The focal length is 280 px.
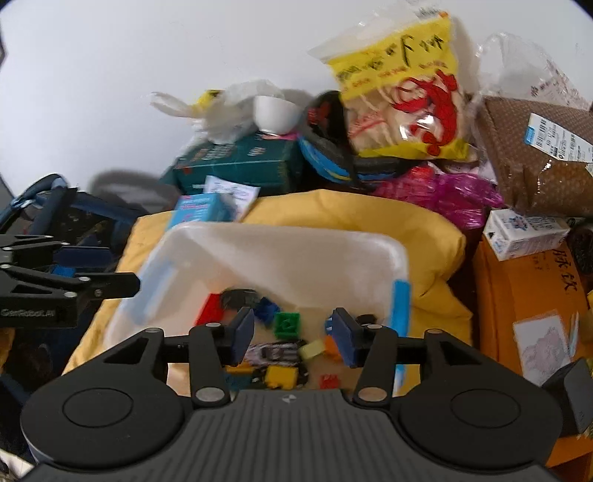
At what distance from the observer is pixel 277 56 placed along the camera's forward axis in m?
0.480

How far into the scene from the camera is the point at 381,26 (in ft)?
1.141

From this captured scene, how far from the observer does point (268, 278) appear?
1.142 ft

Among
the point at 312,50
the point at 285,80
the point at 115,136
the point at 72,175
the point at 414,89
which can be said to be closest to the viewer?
the point at 414,89

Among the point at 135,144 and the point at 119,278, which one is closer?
the point at 119,278

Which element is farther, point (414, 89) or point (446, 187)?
point (446, 187)

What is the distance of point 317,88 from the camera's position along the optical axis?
1.714 feet

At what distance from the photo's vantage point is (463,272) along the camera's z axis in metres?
0.361

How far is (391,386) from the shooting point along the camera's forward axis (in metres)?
0.059

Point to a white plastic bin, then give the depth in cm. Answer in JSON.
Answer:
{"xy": [282, 245], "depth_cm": 29.7}

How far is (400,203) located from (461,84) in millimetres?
220

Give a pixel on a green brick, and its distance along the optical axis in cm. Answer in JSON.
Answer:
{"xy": [286, 324], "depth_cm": 34.3}

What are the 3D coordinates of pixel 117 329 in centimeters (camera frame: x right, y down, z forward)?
(-18.4, 8.3, 23.6)

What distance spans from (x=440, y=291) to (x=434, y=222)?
89 mm

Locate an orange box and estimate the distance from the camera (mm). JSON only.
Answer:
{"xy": [530, 297], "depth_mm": 217}

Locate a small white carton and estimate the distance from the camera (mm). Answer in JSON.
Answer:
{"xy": [523, 234], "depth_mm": 228}

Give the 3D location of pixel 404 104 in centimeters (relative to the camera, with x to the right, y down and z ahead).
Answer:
(16.4, -21.8, 35.1)

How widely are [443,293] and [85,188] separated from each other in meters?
1.410

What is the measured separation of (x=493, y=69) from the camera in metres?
0.279

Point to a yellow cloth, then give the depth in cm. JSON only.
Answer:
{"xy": [426, 237], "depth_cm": 31.9}

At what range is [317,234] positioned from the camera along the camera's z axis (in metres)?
0.274

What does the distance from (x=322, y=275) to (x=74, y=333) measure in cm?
70.7
